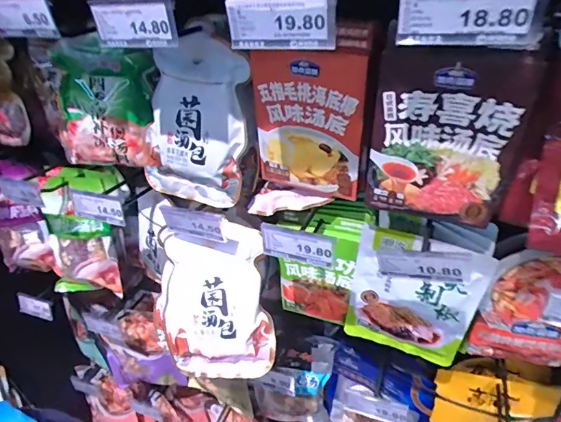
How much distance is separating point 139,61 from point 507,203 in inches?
19.73

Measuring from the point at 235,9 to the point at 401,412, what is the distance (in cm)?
60.3

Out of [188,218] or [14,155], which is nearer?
[188,218]

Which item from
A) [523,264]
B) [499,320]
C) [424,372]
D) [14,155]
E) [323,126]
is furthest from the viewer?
[14,155]

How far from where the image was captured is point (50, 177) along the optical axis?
29.61 inches

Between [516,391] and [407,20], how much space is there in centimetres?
67.0

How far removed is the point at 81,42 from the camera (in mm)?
567

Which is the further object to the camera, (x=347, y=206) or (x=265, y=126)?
(x=347, y=206)

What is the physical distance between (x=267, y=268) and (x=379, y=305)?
0.656ft

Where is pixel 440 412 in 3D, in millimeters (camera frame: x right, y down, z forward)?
(272, 342, 678)

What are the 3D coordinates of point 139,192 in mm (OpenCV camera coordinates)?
(-259, -33, 728)

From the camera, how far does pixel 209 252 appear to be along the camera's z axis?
0.585 m

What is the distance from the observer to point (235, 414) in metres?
1.068

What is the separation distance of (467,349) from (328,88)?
48.4 centimetres

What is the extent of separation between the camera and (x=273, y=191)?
594 mm

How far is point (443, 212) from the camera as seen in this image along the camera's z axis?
0.457 meters

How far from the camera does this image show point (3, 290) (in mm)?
897

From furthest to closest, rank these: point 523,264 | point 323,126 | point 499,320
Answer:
point 499,320
point 523,264
point 323,126

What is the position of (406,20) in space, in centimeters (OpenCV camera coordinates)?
(10.0, -15.1, 31.6)

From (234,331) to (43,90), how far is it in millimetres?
549

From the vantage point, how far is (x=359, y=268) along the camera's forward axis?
0.588 metres

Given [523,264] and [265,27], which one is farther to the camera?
[523,264]

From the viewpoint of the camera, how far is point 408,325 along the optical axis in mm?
599
